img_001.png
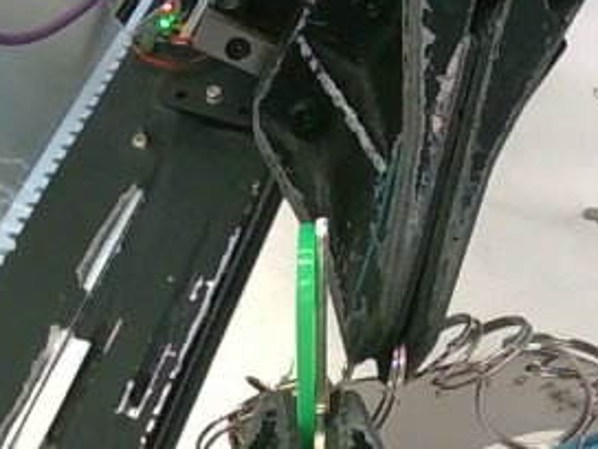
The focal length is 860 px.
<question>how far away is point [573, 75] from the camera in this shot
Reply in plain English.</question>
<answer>Point [573, 75] sits 549 mm from the camera.</answer>
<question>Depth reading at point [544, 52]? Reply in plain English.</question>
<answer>From the lens, point [544, 52] is about 169 mm away.</answer>
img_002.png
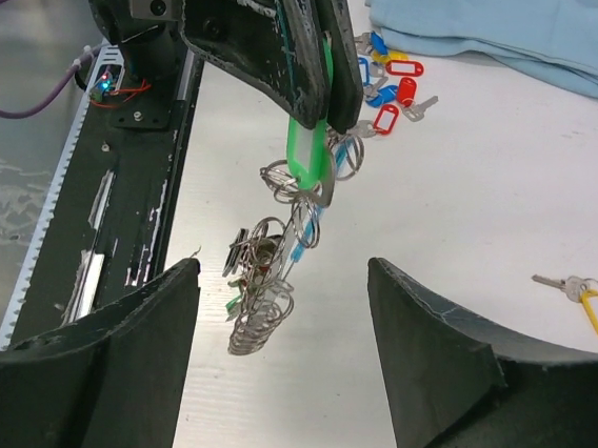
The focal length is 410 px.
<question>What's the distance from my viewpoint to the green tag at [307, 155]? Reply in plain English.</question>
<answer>The green tag at [307, 155] has a depth from the camera of 131 mm.</answer>
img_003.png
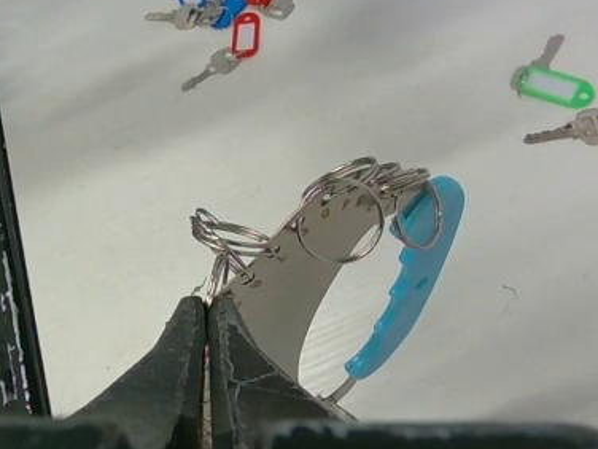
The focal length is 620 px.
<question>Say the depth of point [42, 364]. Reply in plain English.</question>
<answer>The camera is separated from point [42, 364] by 427 mm.</answer>
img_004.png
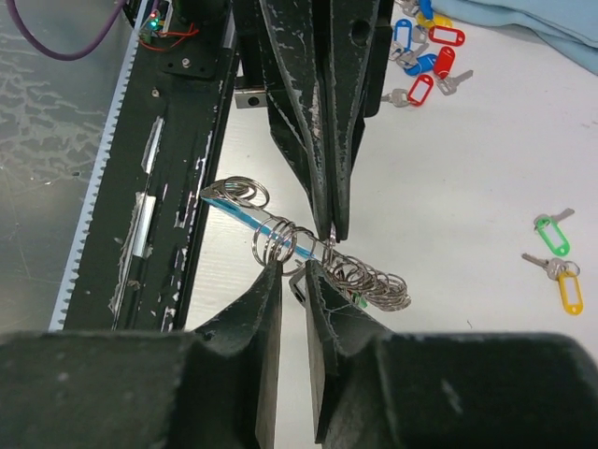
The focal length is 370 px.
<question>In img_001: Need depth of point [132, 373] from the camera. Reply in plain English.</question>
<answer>Point [132, 373] lies at roughly 429 mm from the camera.</answer>
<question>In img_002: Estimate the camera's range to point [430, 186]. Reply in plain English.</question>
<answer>The camera is separated from point [430, 186] by 453 mm.</answer>
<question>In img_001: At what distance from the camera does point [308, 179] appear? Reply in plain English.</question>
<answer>The camera sees point [308, 179] at a depth of 190 mm.</answer>
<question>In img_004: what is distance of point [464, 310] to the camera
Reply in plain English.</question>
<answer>In camera coordinates, point [464, 310] has a depth of 402 mm.</answer>
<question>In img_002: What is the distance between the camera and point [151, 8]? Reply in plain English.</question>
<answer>Point [151, 8] is at a depth of 160 mm.</answer>
